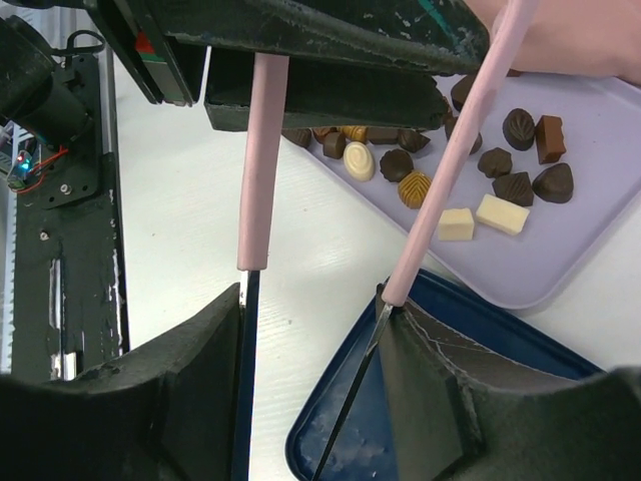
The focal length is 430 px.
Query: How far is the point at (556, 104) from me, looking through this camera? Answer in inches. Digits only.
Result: 15.0
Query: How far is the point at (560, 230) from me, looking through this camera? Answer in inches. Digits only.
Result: 13.6
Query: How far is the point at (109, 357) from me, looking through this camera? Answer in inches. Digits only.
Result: 15.3
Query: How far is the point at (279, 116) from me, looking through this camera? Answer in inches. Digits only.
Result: 4.5
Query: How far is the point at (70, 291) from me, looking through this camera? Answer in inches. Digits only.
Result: 16.5
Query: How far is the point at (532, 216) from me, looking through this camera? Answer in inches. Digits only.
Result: 13.9
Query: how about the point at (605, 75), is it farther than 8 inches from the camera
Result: Yes
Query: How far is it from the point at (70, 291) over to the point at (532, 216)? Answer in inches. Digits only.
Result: 16.8
